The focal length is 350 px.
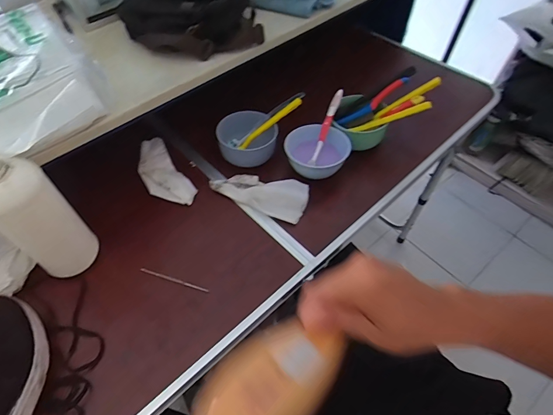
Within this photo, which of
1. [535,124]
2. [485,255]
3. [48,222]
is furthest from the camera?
[485,255]

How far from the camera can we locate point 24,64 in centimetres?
42.9

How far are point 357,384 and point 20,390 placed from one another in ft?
1.47

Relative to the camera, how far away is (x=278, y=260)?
53.4 cm

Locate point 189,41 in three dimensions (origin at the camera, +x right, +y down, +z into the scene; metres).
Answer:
(-0.144, -0.273, 0.565)

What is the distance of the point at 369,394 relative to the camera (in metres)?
0.53

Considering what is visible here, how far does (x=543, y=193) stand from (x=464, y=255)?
1.034ft

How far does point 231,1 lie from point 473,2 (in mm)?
892

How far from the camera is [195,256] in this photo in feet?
1.78

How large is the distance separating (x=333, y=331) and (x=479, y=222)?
4.009 feet

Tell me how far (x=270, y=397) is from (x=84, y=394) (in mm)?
335

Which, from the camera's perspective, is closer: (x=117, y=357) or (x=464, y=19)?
(x=117, y=357)

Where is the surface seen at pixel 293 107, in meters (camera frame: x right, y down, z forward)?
(0.030, -0.182, 0.639)

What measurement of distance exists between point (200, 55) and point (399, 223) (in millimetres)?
843

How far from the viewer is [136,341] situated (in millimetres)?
468

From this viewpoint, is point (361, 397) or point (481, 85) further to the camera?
point (481, 85)

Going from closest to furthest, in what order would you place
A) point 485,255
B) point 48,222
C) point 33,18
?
1. point 48,222
2. point 33,18
3. point 485,255

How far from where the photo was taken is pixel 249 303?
49.7 centimetres

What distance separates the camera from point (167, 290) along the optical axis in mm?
510

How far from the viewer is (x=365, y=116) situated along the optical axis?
660mm

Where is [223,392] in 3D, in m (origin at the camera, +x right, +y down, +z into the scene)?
(-0.034, 0.118, 0.221)

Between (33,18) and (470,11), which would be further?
(470,11)

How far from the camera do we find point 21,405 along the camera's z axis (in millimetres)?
382
